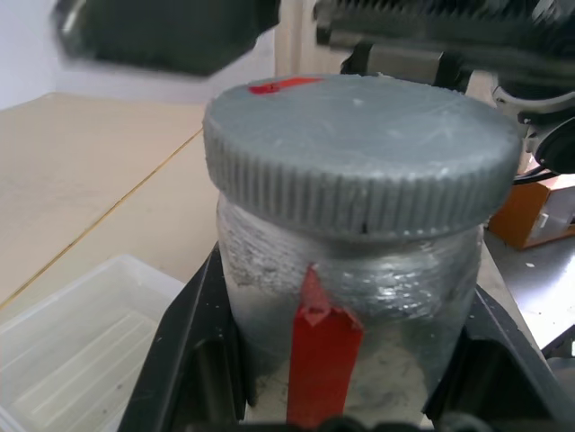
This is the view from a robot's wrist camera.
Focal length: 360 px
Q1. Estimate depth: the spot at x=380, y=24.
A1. 2.9 inches

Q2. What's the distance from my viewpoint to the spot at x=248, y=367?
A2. 2.6 inches

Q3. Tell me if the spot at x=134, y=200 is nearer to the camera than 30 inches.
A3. Yes

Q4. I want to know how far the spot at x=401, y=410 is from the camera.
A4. 2.5 inches

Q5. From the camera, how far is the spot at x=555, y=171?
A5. 10.5 inches

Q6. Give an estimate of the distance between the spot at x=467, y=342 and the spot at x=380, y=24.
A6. 2.6 inches

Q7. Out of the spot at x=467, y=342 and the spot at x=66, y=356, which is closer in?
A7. The spot at x=467, y=342

